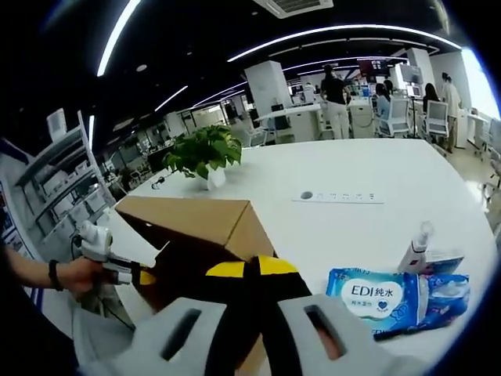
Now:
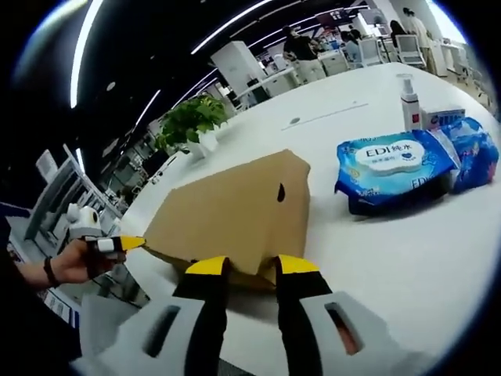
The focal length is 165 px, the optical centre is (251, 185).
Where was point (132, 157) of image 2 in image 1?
[141, 138]
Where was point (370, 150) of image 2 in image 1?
[358, 285]
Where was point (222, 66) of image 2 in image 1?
[253, 82]
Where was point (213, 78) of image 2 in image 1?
[240, 90]
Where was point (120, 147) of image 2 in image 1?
[132, 127]
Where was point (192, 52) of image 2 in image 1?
[228, 60]
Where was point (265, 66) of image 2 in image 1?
[293, 94]
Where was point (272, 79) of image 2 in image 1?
[297, 112]
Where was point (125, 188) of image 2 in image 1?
[125, 169]
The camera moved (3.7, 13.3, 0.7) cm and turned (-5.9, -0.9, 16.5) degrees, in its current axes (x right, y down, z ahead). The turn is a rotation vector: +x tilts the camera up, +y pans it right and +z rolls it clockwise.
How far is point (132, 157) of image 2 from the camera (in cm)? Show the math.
In image 1: (141, 138)
Lens distortion: too large to triangulate
Depth by eye: about 483.0 cm
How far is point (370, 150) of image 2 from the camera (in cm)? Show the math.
In image 1: (358, 285)
Lens distortion: too large to triangulate
Depth by eye: about 18.4 cm
